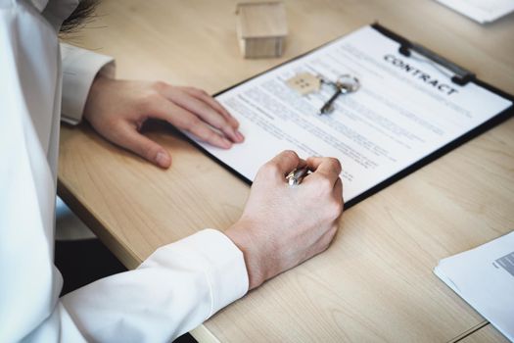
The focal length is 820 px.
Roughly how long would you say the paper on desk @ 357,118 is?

close to 291 millimetres

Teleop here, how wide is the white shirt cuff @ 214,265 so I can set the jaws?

I'd estimate 64 millimetres.

